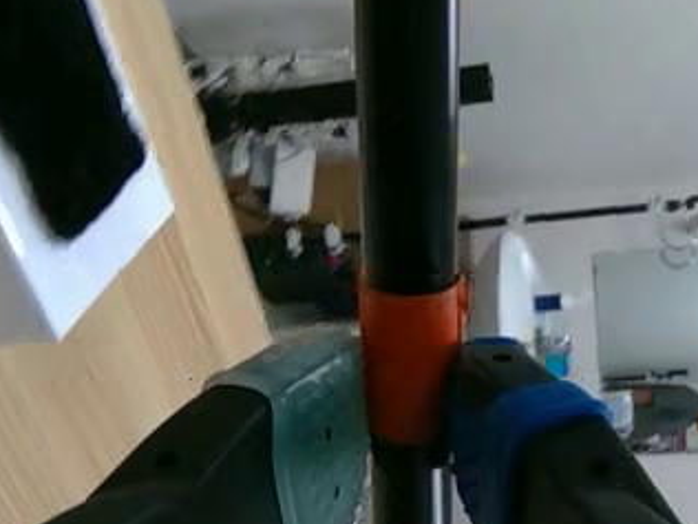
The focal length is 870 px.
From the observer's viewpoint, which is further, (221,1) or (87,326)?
(221,1)

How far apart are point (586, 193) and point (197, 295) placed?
2.151 m

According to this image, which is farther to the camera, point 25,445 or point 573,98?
point 573,98

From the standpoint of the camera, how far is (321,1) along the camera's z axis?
1.884 m

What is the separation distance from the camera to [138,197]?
0.396 meters

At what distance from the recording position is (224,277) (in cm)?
65.9

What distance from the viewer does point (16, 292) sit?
32.8 cm

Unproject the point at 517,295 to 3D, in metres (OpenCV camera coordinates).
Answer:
(0.457, 0.089, 2.312)

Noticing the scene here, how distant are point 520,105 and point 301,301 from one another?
87.8cm

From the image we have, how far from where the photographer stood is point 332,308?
263.9 centimetres

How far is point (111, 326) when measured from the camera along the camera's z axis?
0.514 m

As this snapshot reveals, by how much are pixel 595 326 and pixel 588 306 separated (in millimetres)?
62

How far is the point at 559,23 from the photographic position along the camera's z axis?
6.124ft

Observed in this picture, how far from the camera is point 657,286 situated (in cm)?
246.0

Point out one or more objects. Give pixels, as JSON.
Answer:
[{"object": "rod", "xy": [405, 80]}]

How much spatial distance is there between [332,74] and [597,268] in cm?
107.1

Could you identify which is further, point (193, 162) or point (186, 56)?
point (186, 56)

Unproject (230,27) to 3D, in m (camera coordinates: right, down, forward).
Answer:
(-0.249, -0.507, 2.000)
